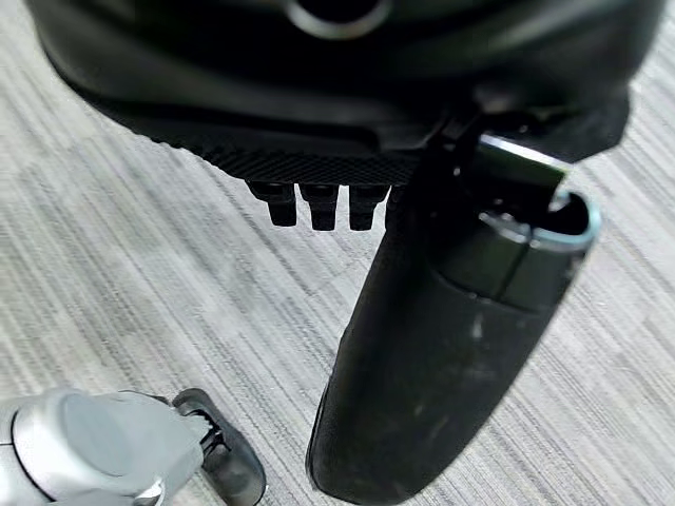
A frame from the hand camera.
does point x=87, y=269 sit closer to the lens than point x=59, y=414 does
no
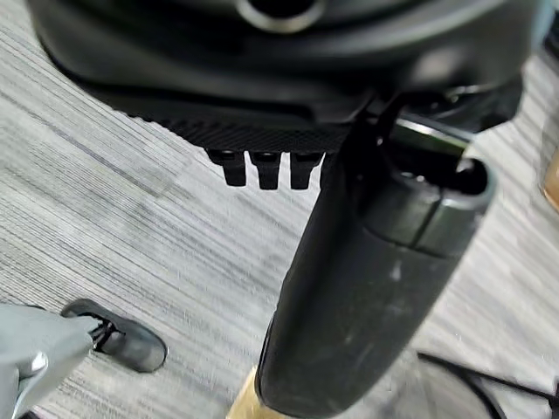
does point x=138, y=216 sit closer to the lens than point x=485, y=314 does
yes
